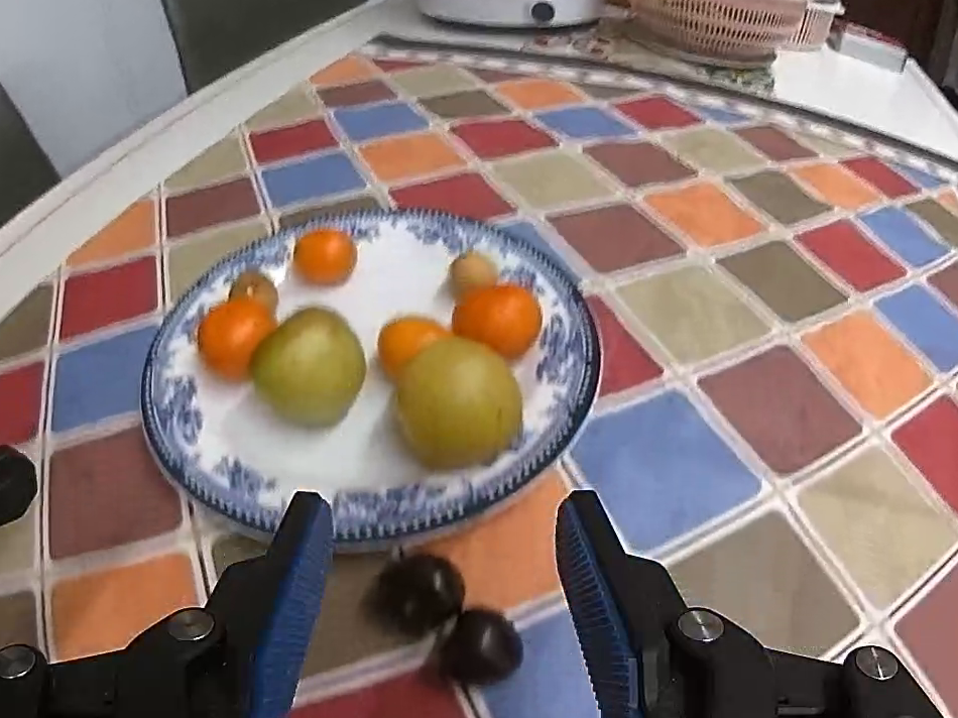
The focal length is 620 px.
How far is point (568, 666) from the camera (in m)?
0.19
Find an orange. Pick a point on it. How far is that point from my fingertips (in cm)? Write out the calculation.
Where the fingertips would meet: at (448, 512), depth ≈ 12.9 cm
Orange: at (498, 317), depth ≈ 27.2 cm
Ahead = object depth - fingertip depth = 27.2 - 12.9 = 14.3 cm
Right of the fingertips ≈ 2.3 cm
Down from the fingertips ≈ -4.7 cm
Straight-line distance = √(ahead² + right² + down²) = √(14.3² + 2.3² + (-4.7)²) = 15.2 cm
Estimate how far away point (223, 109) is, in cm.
54.9
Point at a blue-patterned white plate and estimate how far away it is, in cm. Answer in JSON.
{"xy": [219, 440], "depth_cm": 25.5}
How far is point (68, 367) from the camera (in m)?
0.30
